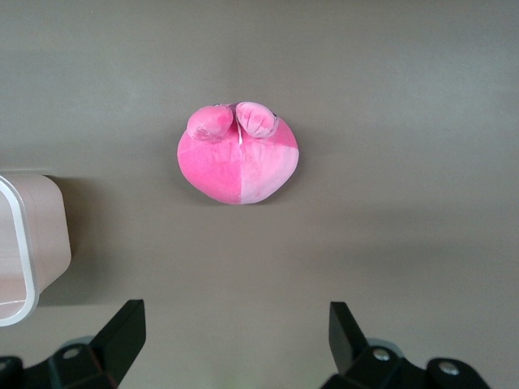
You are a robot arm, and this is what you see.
Q1. how far do my fingers have to go to hit the round pink plush toy, each way
(Unit: centimetres) Digits only. Count left and down and forward as positive.
A1. (1.7, -8.6, 26.4)

